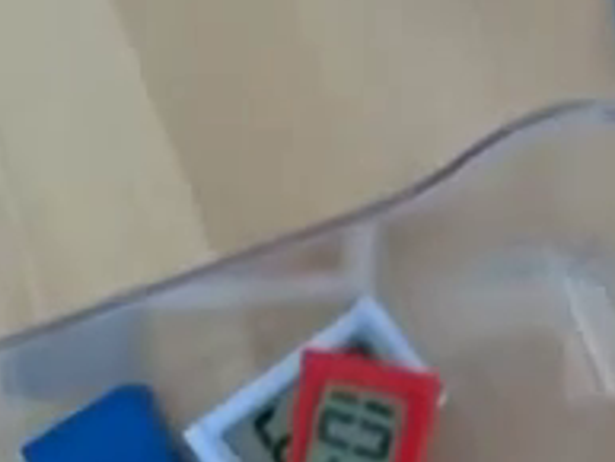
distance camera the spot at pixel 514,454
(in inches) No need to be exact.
11 inches
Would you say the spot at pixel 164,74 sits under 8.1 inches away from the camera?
no
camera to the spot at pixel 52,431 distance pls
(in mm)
285 millimeters
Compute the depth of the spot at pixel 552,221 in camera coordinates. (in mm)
287 millimeters
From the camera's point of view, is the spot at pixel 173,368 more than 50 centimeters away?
no
